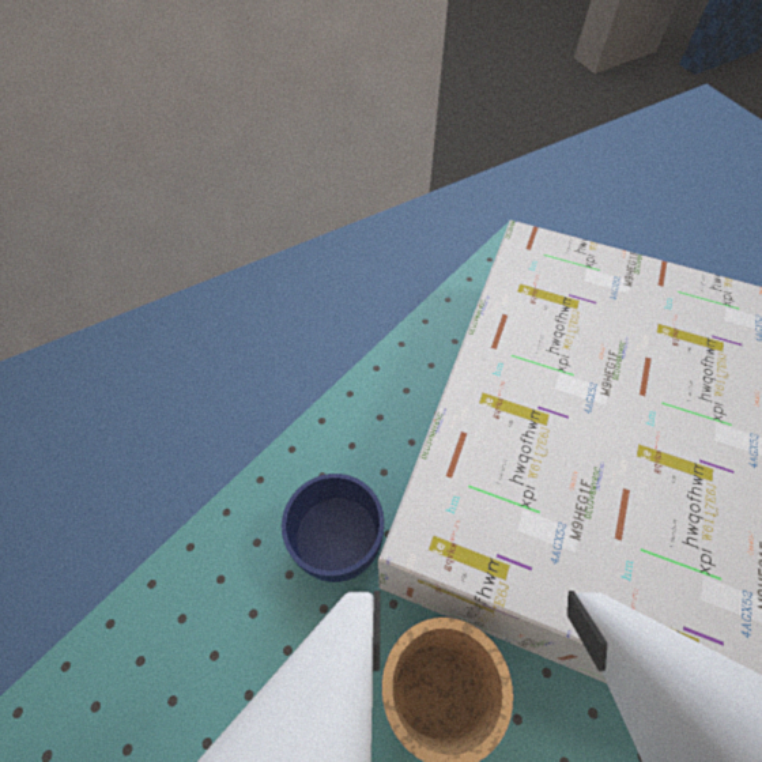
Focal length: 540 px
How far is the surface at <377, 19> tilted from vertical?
0 deg
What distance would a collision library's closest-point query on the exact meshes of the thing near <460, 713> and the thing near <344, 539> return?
2.5 cm
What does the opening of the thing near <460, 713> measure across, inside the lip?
2.9 cm
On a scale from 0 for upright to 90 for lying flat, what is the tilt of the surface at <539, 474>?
90 deg
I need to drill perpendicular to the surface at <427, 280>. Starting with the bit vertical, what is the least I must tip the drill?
0 deg
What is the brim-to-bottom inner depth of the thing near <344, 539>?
1.8 cm
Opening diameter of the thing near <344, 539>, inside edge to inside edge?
3.1 cm
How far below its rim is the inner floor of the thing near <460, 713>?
3.4 cm
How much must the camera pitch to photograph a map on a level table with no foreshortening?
31 deg
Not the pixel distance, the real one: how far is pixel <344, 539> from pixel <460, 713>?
6.5 cm
